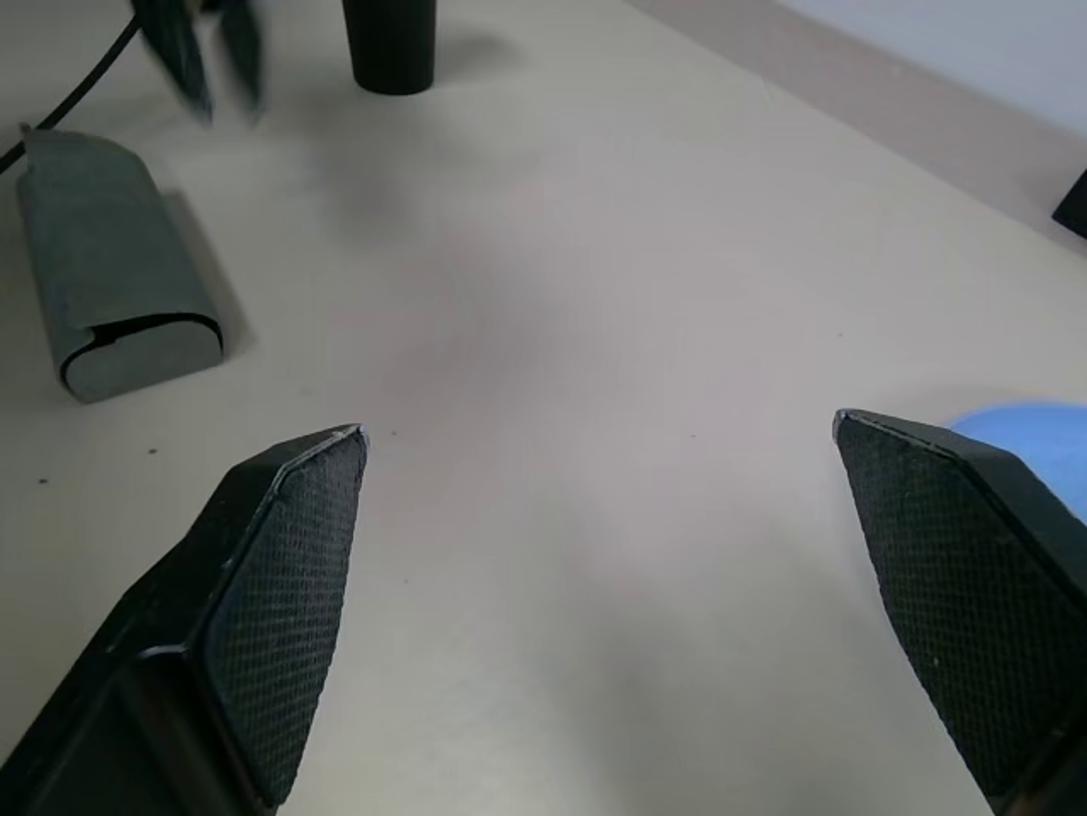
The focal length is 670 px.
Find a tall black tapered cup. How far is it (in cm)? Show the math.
Location: (388, 39)
Opposite edges: (350, 48), (435, 48)
Span in the image = 435 − 350 = 85 px
Actual span ≈ 6.4 cm
Distance from the camera = focal length × actual span ÷ span in the image = 670 × 6.4 ÷ 85 = 50.4 cm
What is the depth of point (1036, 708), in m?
0.061
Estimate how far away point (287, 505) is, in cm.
7.3
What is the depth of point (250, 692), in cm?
6.2
